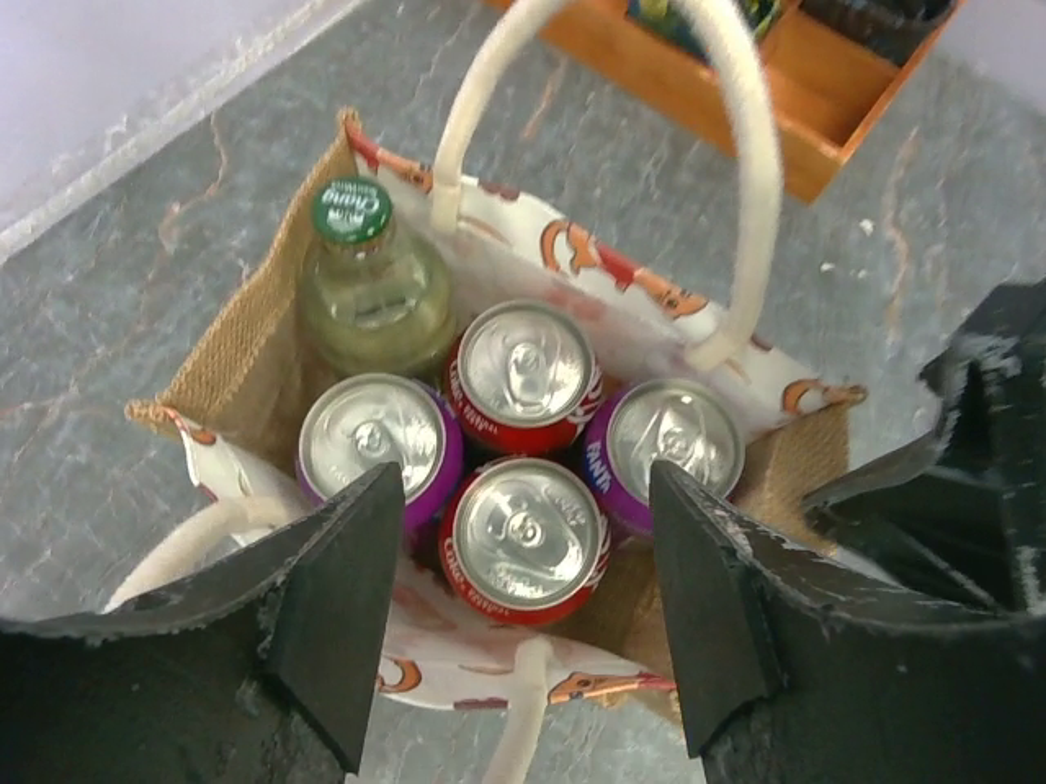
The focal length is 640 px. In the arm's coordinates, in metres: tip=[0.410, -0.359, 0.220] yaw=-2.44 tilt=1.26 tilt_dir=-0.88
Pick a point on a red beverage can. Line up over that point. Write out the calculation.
Red beverage can: at (525, 538)
Going straight down, the gripper lands at: (515, 534)
Gap right in the image ~ 0.003 m
Gap up in the image ~ -0.001 m
Image right, in the arm's axes = (cos(yaw), sin(yaw)) = (cos(-2.44), sin(-2.44)) = (-0.764, -0.645)
Image up, in the arm's axes = (-sin(yaw), cos(yaw)) = (0.645, -0.764)
Move = gap right * image right + gap up * image up = 0.003 * (-0.764, -0.645) + (-0.001) * (0.645, -0.764) = (-0.003, -0.001) m
Target = tip + move = (0.410, -0.359) + (-0.003, -0.001) = (0.407, -0.360) m
Distance to move = sqrt((-0.003)**2 + (-0.001)**2) = 0.003 m
Lined up to begin with (within 0.02 m)? 0.003 < 0.02, so yes
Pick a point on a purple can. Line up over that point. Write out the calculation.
Purple can: at (376, 417)
Going straight down, the gripper lands at: (515, 534)
Gap right in the image ~ -0.053 m
Gap up in the image ~ 0.043 m
Image right, in the arm's axes = (cos(yaw), sin(yaw)) = (cos(-2.44), sin(-2.44)) = (-0.764, -0.645)
Image up, in the arm's axes = (-sin(yaw), cos(yaw)) = (0.645, -0.764)
Move = gap right * image right + gap up * image up = -0.053 * (-0.764, -0.645) + 0.043 * (0.645, -0.764) = (0.068, 0.001) m
Target = tip + move = (0.410, -0.359) + (0.068, 0.001) = (0.478, -0.358) m
Distance to move = sqrt(0.068**2 + 0.001**2) = 0.068 m
Lined up to begin with (within 0.02 m)? 0.068 >= 0.02, so no
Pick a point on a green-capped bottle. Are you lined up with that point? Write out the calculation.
Green-capped bottle: at (376, 278)
Going straight down, the gripper lands at: (515, 534)
Gap right in the image ~ -0.052 m
Gap up in the image ~ 0.089 m
Image right, in the arm's axes = (cos(yaw), sin(yaw)) = (cos(-2.44), sin(-2.44)) = (-0.764, -0.645)
Image up, in the arm's axes = (-sin(yaw), cos(yaw)) = (0.645, -0.764)
Move = gap right * image right + gap up * image up = -0.052 * (-0.764, -0.645) + 0.089 * (0.645, -0.764) = (0.097, -0.034) m
Target = tip + move = (0.410, -0.359) + (0.097, -0.034) = (0.507, -0.393) m
Distance to move = sqrt(0.097**2 + (-0.034)**2) = 0.103 m
Lined up (within 0.02 m)? 0.103 >= 0.02, so no
